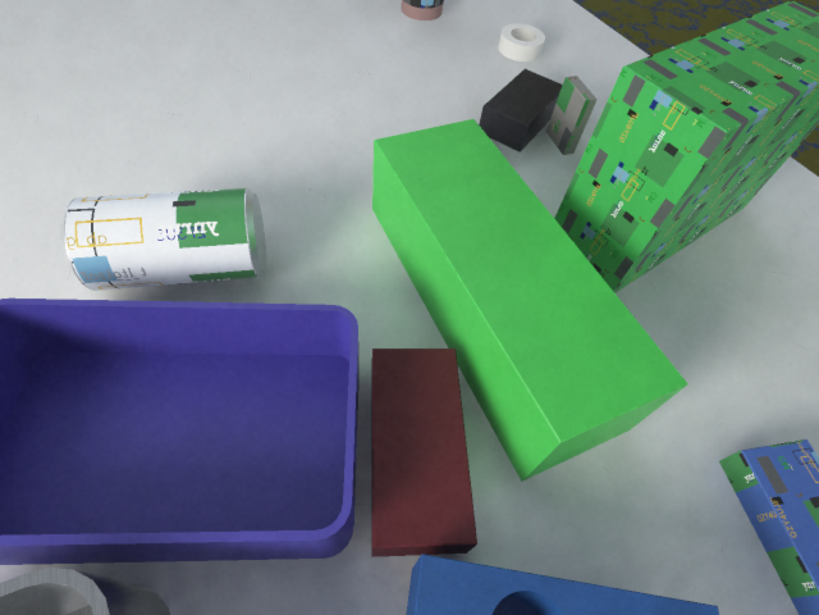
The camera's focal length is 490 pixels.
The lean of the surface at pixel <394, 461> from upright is 90°.
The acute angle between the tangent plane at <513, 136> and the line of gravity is 0°.
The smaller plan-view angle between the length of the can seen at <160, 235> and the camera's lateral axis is 10°.
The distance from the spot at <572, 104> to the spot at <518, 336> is 29.6 centimetres.
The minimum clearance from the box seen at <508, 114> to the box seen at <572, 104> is 0.5 centimetres.
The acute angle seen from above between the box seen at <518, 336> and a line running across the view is 66°.
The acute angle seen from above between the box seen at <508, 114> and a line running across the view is 55°.
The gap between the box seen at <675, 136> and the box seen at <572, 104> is 7.0 centimetres.
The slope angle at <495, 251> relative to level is 0°.
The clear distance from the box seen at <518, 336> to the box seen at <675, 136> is 4.2 centimetres.
